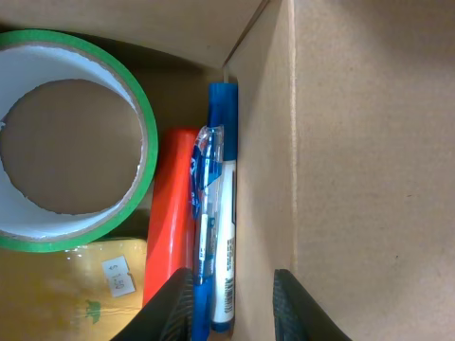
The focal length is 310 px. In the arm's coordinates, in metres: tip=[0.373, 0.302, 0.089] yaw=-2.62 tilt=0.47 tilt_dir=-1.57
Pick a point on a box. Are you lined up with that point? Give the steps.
Box: pixel (390, 184)
Where the gripper would land: (203, 235)
Offset right in the picture ≈ 0.053 m
Offset up in the picture ≈ 0.031 m
Picture right, in the arm's axes = (cos(yaw), sin(yaw)) = (cos(-2.62), sin(-2.62)) = (-0.867, -0.498)
Picture up, in the arm's axes = (-sin(yaw), cos(yaw)) = (0.498, -0.867)
Move = offset right * picture right + offset up * picture up = 0.053 * (-0.867, -0.498) + 0.031 * (0.498, -0.867) = (-0.031, -0.053) m
Target = tip + move = (0.373, 0.302) + (-0.031, -0.053) = (0.342, 0.249) m
Distance to move = sqrt((-0.031)^2 + (-0.053)^2) = 0.061 m
Lined up (within 0.02 m)? 0.061 >= 0.02, so no
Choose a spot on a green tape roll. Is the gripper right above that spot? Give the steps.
Green tape roll: pixel (45, 46)
Where the gripper would land: (203, 235)
Offset right in the picture ≈ -0.067 m
Offset up in the picture ≈ 0.084 m
Picture right, in the arm's axes = (cos(yaw), sin(yaw)) = (cos(-2.62), sin(-2.62)) = (-0.867, -0.498)
Picture up, in the arm's axes = (-sin(yaw), cos(yaw)) = (0.498, -0.867)
Move = offset right * picture right + offset up * picture up = -0.067 * (-0.867, -0.498) + 0.084 * (0.498, -0.867) = (0.100, -0.039) m
Target = tip + move = (0.373, 0.302) + (0.100, -0.039) = (0.473, 0.263) m
Distance to move = sqrt(0.100^2 + (-0.039)^2) = 0.107 m
Lined up (within 0.02 m)? 0.107 >= 0.02, so no
